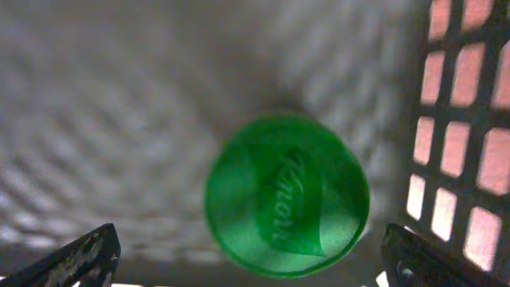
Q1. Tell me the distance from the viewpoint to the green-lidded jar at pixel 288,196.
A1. 100 millimeters

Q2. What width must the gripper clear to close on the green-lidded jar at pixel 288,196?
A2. 63 millimeters

